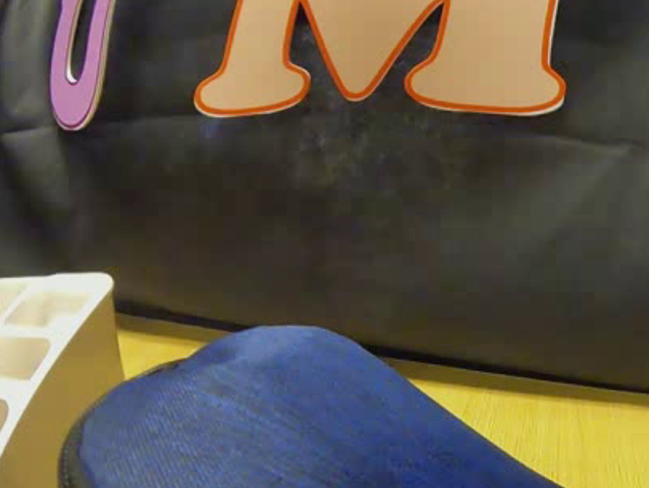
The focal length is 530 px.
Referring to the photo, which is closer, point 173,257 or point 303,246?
point 303,246

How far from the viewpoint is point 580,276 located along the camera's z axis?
461mm

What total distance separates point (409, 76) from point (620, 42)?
0.652 feet

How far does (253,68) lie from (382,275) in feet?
0.932

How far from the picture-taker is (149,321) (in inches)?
30.73

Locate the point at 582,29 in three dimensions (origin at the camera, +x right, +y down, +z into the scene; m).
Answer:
(0.204, -0.243, 0.416)

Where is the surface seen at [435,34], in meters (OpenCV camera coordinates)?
(0.076, -0.224, 0.452)

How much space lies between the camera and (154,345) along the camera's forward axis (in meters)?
0.729

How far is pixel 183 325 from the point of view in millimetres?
776

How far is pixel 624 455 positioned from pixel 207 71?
0.600m

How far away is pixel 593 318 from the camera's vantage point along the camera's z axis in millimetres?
465

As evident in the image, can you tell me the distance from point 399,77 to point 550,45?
5.56 inches

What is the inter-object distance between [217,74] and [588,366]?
53.7 cm

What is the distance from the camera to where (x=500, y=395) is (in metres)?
0.499

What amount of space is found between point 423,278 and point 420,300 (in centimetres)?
2.9

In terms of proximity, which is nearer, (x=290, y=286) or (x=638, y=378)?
(x=638, y=378)

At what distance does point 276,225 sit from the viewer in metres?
0.576

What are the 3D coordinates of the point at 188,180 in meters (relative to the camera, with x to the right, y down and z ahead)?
(-0.166, -0.088, 0.595)

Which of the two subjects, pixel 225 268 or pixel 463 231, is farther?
pixel 225 268

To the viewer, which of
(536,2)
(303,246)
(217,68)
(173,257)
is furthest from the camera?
(173,257)

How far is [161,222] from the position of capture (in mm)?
636

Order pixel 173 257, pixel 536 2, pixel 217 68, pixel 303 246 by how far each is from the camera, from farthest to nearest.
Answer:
pixel 173 257 → pixel 303 246 → pixel 217 68 → pixel 536 2

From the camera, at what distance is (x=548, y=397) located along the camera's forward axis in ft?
1.595
